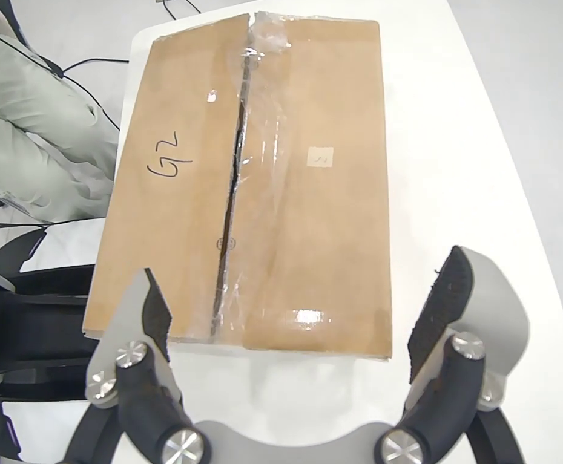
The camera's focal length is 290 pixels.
Q: Does the box @ 291,158 fall at a range of less than 100 mm from the camera? Write 1 for yes and 0 for no.
A: 0
Q: How far does the camera sit from the spot at 192,189? No need to be exact.
A: 247 mm.
Q: What distance is the spot at 76,269 from the camera at? No need to be exact.
A: 710 mm.
Q: Tell me the distance between the camera and the spot at 101,150. No need to be exact.
A: 814 mm.
